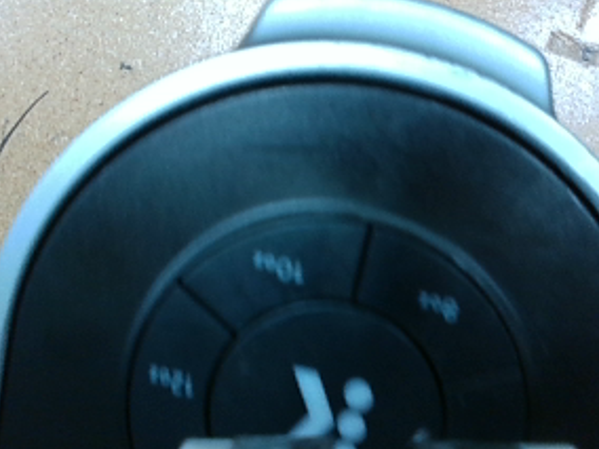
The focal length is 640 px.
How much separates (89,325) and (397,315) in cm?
5.1

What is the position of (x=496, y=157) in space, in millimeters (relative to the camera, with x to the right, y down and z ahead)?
(31, -10, 100)

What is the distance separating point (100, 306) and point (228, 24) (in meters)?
0.321

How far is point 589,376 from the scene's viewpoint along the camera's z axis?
10.4 centimetres

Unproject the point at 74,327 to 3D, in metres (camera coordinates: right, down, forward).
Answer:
(-0.037, 0.017, 0.109)

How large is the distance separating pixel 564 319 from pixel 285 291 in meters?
0.044

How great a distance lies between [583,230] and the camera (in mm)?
101

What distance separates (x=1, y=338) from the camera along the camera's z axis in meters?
0.110

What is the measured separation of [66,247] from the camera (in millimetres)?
107

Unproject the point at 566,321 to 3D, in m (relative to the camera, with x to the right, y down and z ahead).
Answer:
(0.042, 0.015, 0.103)

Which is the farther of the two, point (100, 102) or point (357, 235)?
point (100, 102)

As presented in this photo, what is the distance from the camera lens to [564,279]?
102mm

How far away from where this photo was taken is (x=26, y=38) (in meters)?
0.407

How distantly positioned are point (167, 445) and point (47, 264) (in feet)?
0.119

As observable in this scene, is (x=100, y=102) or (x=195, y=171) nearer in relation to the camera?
(x=195, y=171)

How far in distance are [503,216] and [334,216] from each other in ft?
0.086

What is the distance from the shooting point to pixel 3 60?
0.410 m

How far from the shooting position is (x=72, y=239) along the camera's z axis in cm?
10.6

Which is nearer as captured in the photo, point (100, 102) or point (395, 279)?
point (395, 279)

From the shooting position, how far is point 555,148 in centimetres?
10.0
